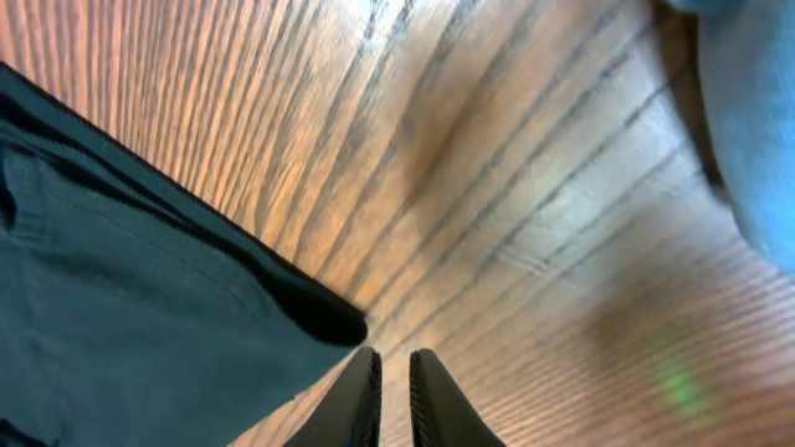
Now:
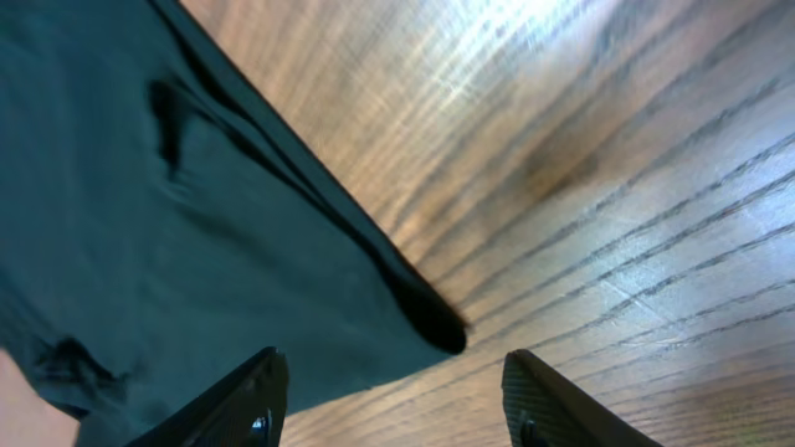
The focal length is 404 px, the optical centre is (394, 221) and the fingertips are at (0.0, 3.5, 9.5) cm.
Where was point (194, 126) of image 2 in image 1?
[11, 161]
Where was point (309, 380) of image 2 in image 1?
[236, 403]
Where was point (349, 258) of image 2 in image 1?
[226, 272]
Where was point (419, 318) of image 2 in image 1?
[305, 318]
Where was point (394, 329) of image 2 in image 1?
[286, 335]
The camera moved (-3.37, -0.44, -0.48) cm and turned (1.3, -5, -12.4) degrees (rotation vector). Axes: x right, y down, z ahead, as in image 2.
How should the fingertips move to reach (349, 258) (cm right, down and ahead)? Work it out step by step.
In image 1: (226, 272)
Lens distortion: small
Corrected for the turn = (226, 272) rotated by (-1.3, 5, 12.4) degrees = (258, 247)
Disparity in x = 258 − 349 = -91 px
Pixels from centre = 258 − 394 = -136 px
Depth = (focal length × move right − pixels from centre × move ahead) / disparity = (404 × (-3.37) − (-136) × (-0.48)) / (-91) = (-1361.48 − 65.28) / (-91) = -1426.76 / (-91) = 15.7 cm
Right of the camera = (x − centre x) × depth / focal length = (349 − 394) × 15.7 / 404 = -1.7 cm
Down from the camera = (y − centre y) × depth / focal length = (258 − 221) × 15.7 / 404 = 1.4 cm
From the fingertips = (right, down, depth) − fingertips = (-1.7, 1.4, 15.7) − (0.0, 3.5, 9.5) = (-1.7, -2.1, 6.2) cm
Between the fingers? no
